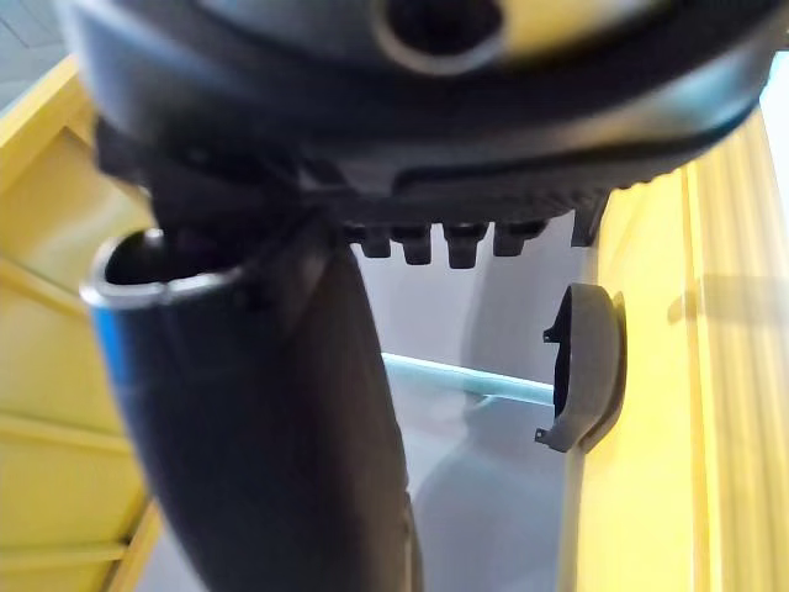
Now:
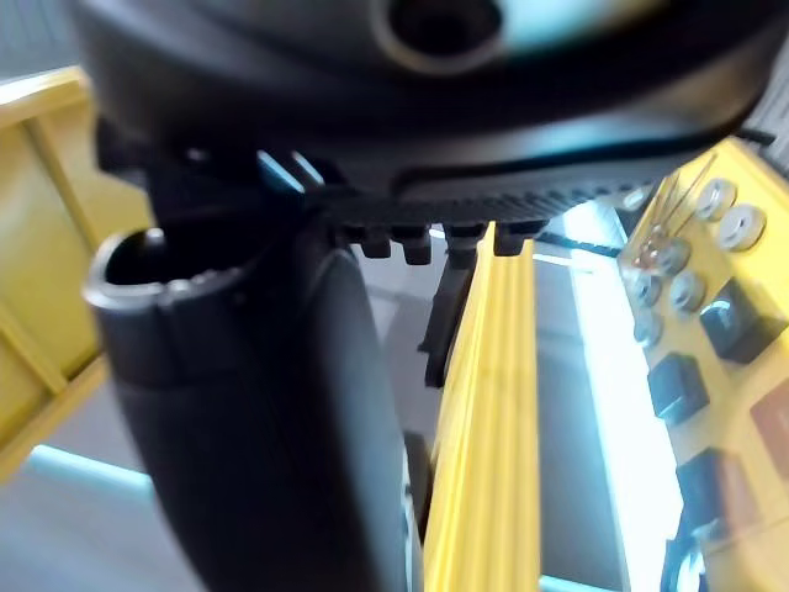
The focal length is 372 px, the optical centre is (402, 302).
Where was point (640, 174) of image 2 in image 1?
on the gripper
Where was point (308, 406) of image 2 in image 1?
on the gripper
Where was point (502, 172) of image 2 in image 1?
on the gripper
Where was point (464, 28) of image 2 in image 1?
on the gripper
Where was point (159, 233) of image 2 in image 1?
on the gripper
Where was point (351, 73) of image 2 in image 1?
on the gripper
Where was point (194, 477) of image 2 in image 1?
on the gripper
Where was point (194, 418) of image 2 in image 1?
on the gripper
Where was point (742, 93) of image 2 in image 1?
on the gripper
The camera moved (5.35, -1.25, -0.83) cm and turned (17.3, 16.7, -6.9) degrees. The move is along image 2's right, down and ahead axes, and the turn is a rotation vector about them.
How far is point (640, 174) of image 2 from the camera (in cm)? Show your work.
Match in image 1: it moves with the camera, so can't triangulate
Estimated depth: about 5.5 cm
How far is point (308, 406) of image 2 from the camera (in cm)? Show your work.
Match in image 1: it moves with the camera, so can't triangulate
Estimated depth: about 5.0 cm
